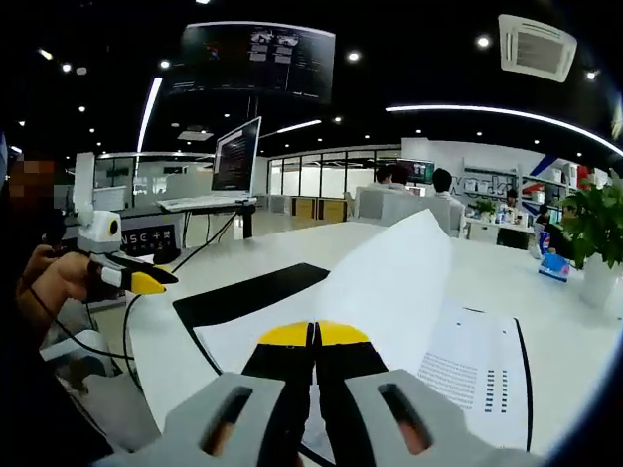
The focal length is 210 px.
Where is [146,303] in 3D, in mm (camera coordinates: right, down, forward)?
(-275, 118, 254)

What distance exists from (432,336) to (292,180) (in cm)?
546.2

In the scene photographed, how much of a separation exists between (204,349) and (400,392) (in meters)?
0.228

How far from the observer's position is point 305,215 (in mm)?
5489

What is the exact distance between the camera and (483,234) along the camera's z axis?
6.361 ft

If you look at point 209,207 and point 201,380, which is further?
point 209,207

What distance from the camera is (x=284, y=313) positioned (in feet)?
0.946

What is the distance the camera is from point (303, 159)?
5254mm

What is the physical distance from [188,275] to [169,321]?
0.579ft

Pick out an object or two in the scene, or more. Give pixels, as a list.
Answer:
- raised page (391, 279)
- potted plant (594, 229)

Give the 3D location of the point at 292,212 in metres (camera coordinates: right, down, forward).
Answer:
(-0.503, -0.570, 5.547)

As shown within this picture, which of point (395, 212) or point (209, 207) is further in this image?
point (395, 212)

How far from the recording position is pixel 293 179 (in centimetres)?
540.2

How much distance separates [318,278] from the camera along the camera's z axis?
1.385 ft

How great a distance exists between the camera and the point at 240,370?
6.62 inches

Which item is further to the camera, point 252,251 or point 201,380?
point 252,251

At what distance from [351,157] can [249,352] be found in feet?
17.878

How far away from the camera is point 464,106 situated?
232.6 cm
